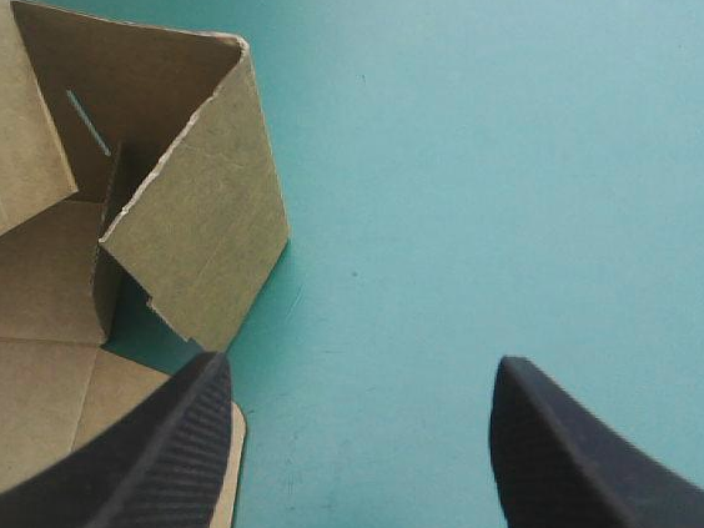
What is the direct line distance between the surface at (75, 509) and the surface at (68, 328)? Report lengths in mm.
339
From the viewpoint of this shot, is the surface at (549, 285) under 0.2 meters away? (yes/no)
no
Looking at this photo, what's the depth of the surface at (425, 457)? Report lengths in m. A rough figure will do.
0.36
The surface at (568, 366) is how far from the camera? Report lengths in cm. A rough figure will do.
39
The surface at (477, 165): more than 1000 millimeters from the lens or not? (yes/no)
no
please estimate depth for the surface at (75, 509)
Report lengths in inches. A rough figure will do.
3
